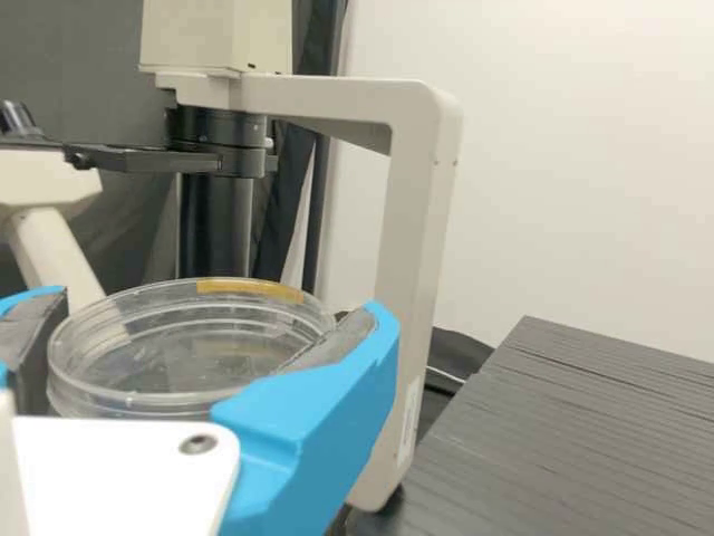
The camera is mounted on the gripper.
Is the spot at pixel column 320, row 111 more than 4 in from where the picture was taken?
yes
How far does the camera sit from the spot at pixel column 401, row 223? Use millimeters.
approximately 243 mm
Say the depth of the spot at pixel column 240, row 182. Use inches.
approximately 12.6 in
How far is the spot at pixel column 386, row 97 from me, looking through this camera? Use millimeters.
approximately 240 mm
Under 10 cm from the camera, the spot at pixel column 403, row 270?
no
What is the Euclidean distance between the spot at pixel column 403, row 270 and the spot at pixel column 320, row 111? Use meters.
approximately 0.093 m
